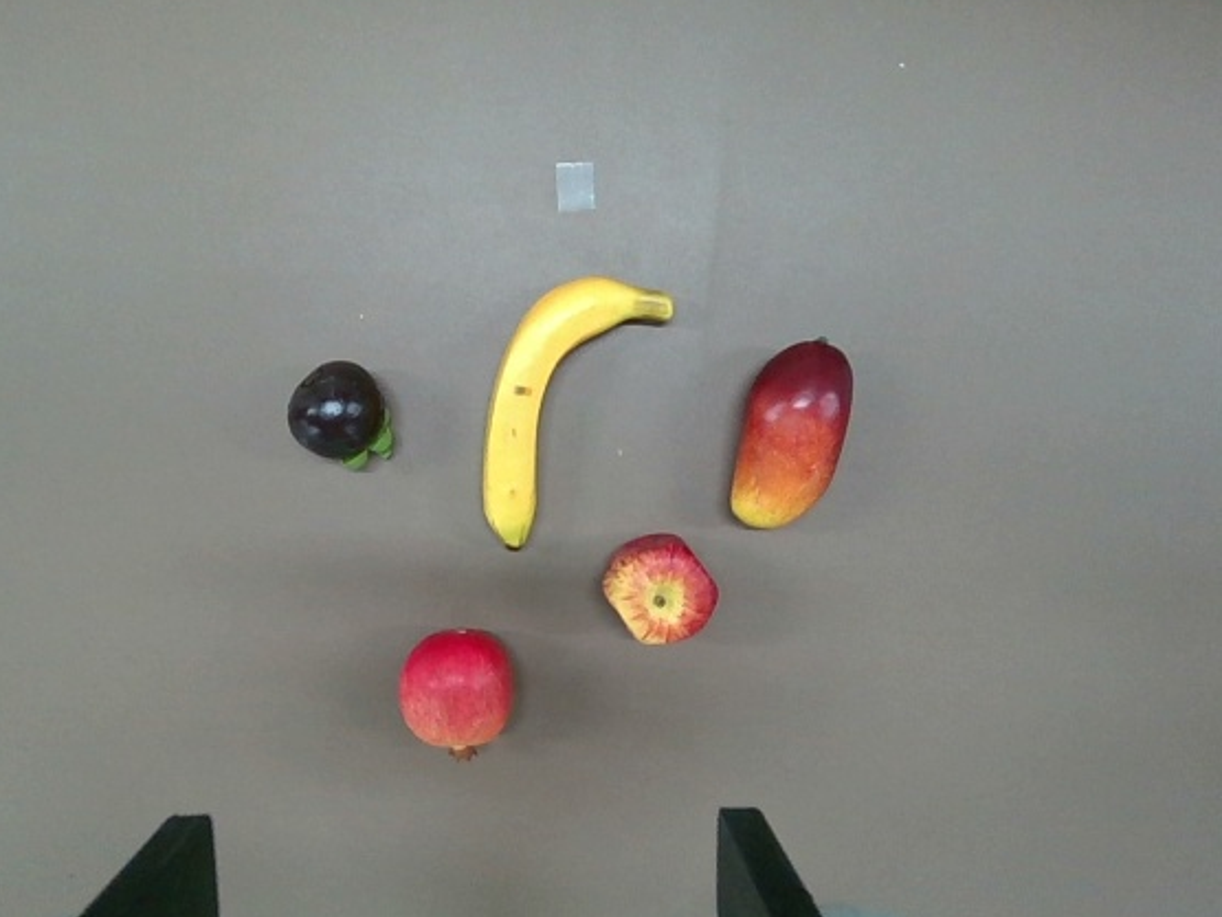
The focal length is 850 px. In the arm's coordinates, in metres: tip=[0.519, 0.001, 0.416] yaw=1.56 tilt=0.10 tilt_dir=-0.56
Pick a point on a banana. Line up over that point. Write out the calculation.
Banana: at (524, 412)
Where the gripper would land: (543, 491)
Gap right in the image ≈ -0.011 m
Gap up in the image ≈ 0.056 m
Image right, in the arm's axes = (cos(yaw), sin(yaw)) = (cos(1.56), sin(1.56)) = (0.011, 1.000)
Image up, in the arm's axes = (-sin(yaw), cos(yaw)) = (-1.000, 0.011)
Move = gap right · image right + gap up · image up = -0.011 · (0.011, 1.000) + 0.056 · (-1.000, 0.011) = (-0.056, -0.010) m
Target = tip + move = (0.519, 0.001) + (-0.056, -0.010) = (0.463, -0.009) m
Distance to move = √((-0.056)² + (-0.010)²) = 0.057 m
Lined up to begin with (within 0.02 m)? 0.057 ≥ 0.02, so no
